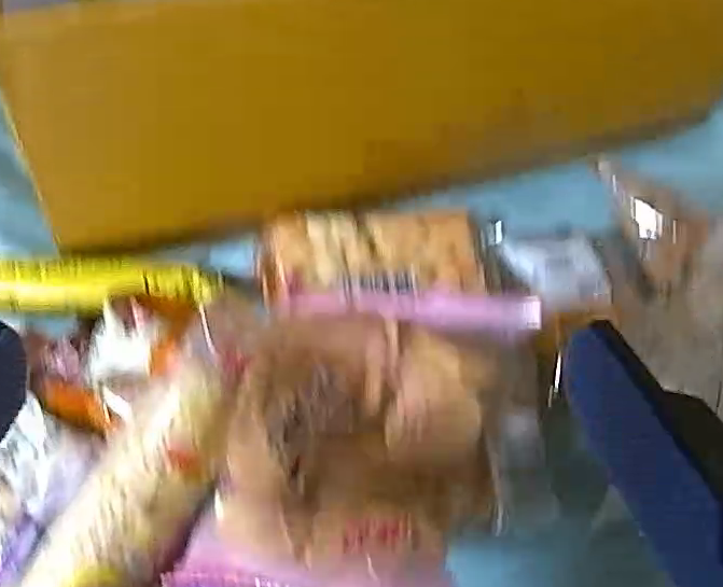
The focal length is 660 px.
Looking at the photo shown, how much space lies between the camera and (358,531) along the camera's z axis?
0.527 feet

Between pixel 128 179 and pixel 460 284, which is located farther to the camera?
pixel 460 284

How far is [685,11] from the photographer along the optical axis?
0.742 ft

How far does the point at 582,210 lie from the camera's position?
0.293m

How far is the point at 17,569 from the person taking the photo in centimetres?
17.2

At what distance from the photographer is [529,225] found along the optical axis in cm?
28.6

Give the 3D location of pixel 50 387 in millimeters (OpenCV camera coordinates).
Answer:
(-98, 34, 197)

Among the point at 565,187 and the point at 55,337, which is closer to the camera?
the point at 55,337

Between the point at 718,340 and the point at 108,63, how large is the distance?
7.62 inches

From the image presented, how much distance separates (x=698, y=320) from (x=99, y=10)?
191mm

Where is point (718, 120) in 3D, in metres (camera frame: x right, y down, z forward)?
(0.210, -0.088, 0.337)

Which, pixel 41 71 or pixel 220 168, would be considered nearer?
pixel 41 71

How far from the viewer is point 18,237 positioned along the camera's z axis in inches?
9.57

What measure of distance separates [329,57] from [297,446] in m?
0.111

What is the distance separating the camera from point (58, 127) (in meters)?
0.176

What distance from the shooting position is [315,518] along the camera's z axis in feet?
0.531

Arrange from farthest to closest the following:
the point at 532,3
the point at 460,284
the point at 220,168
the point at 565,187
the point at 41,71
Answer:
the point at 565,187 > the point at 460,284 > the point at 220,168 > the point at 532,3 > the point at 41,71

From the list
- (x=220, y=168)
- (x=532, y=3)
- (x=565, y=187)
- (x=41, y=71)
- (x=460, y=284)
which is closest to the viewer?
(x=41, y=71)

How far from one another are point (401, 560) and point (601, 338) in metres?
0.083

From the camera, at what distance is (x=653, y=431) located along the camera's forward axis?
0.286 feet

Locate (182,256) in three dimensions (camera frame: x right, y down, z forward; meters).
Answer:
(-0.069, -0.013, 0.252)

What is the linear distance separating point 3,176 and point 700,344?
27.4cm

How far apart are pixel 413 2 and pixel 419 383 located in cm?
10.7
